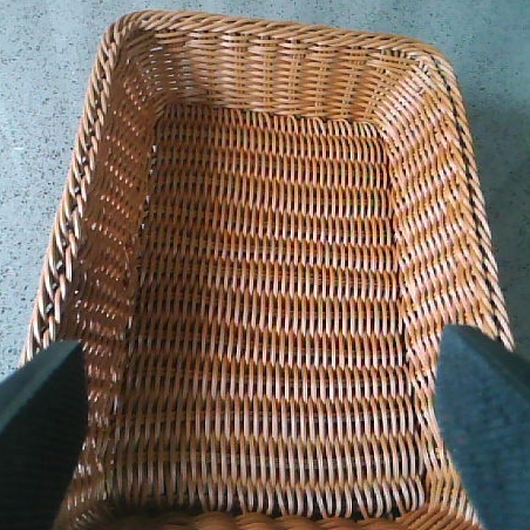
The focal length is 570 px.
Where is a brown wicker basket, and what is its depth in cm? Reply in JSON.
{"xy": [269, 245], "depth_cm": 37.7}
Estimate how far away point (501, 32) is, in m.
0.545
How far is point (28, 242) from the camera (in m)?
0.368
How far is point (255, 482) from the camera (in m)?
0.301
